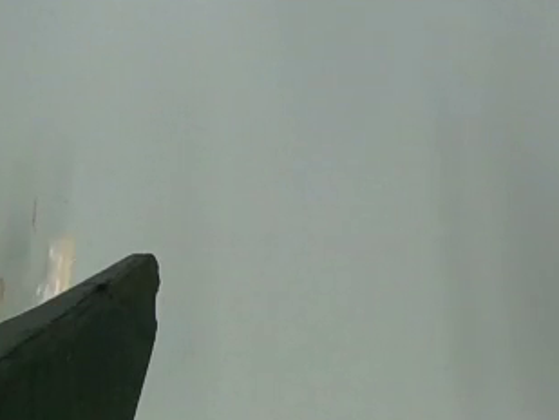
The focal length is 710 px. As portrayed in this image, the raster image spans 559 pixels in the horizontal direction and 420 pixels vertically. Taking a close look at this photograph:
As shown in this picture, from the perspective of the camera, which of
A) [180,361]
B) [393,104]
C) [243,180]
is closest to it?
[180,361]

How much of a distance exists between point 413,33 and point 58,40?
0.308 m

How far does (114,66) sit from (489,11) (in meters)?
0.363

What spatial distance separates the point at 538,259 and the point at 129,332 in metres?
0.546

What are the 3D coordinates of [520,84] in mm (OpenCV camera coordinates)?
(235, -123, 663)

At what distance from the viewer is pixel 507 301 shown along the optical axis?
23.49 inches

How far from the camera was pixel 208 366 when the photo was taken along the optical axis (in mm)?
526

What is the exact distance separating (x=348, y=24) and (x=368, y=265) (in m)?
0.222

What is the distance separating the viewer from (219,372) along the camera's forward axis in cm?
52.7

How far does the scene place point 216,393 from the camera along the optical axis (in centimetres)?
52.2

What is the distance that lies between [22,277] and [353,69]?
0.315 meters

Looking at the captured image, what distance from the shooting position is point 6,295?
508 mm

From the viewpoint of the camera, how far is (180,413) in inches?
20.20

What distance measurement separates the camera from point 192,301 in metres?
0.536

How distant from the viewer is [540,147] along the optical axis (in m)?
0.648

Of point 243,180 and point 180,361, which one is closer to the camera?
point 180,361

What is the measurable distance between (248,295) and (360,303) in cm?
9.0

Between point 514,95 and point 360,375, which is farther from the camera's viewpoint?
point 514,95

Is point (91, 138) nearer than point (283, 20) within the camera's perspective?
Yes

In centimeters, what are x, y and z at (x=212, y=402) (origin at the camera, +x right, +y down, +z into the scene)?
(-4.6, 13.7, 52.0)

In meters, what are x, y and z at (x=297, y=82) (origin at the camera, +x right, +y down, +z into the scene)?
(0.016, -0.109, 0.606)

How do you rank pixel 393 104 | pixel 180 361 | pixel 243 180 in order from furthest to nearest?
pixel 393 104 → pixel 243 180 → pixel 180 361

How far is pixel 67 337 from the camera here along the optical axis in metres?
0.107
